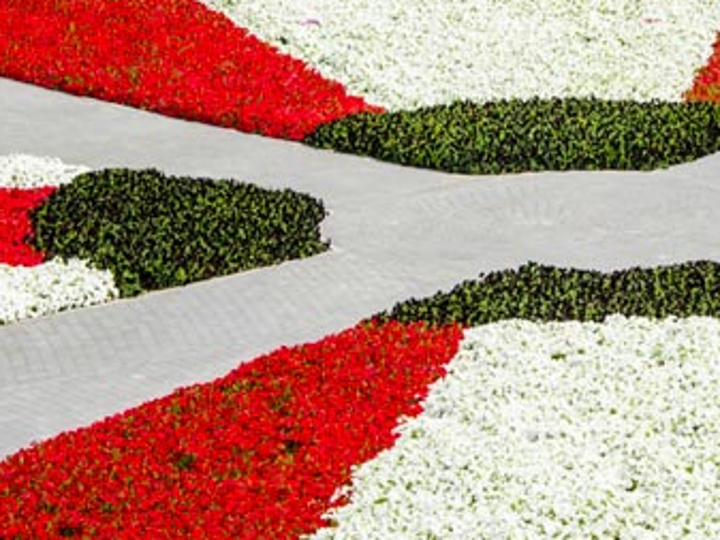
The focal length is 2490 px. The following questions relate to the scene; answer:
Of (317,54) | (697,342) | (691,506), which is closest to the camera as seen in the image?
(691,506)

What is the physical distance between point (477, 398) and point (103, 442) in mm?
3358

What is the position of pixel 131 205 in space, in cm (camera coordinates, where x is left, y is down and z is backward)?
(256, -73, -2825)

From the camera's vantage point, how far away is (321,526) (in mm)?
20116

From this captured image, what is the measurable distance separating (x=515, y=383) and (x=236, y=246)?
5.25 metres

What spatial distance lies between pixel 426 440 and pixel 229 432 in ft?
5.66

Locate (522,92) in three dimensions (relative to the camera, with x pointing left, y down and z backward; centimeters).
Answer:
(-213, -233, -3263)

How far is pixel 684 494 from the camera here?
20.3 metres

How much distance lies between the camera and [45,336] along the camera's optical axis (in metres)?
25.2

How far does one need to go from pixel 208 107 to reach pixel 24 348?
819 cm

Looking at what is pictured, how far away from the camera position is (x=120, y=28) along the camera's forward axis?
36.2 meters

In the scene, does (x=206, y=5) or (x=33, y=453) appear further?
(x=206, y=5)

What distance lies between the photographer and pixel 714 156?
1178 inches

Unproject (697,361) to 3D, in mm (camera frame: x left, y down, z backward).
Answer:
(-3146, 862, -23129)

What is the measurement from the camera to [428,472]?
2103cm

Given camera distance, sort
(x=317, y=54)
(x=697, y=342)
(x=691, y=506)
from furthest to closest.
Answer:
1. (x=317, y=54)
2. (x=697, y=342)
3. (x=691, y=506)

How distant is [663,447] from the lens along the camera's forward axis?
21.2 meters

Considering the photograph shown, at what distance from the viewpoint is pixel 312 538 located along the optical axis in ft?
65.2

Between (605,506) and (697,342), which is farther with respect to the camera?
(697,342)

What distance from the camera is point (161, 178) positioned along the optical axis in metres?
29.3

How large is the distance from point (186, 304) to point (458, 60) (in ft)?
31.0

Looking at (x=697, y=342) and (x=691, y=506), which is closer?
(x=691, y=506)

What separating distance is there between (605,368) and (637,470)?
7.84 ft
